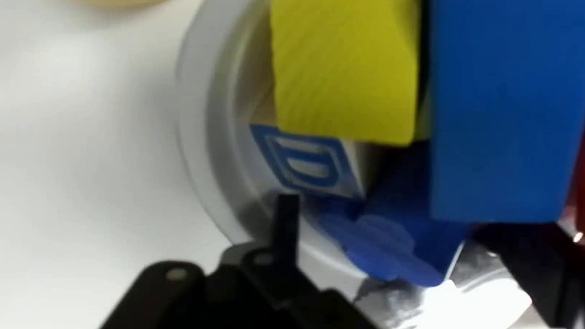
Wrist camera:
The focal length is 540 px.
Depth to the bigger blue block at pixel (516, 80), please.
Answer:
Maybe 10.0 centimeters.
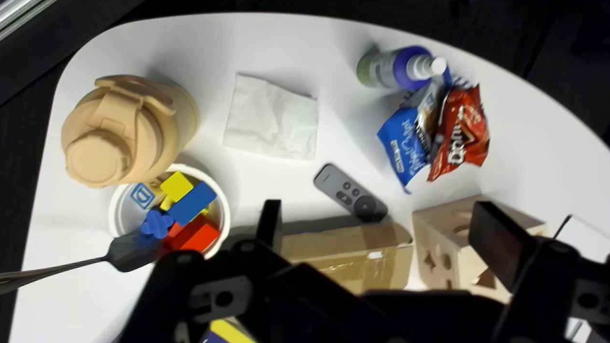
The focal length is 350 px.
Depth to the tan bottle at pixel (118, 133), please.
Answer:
Maybe 26.6 centimeters.
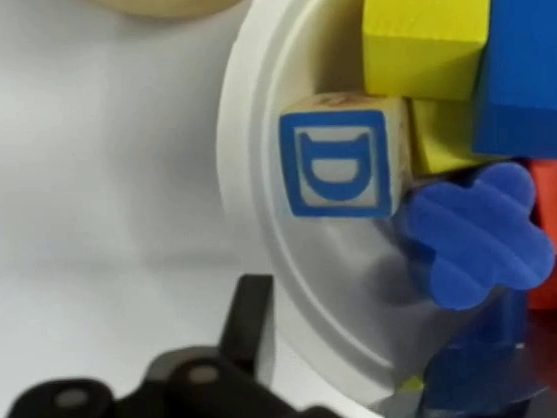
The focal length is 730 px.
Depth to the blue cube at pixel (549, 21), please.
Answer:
Maybe 16.7 centimeters.
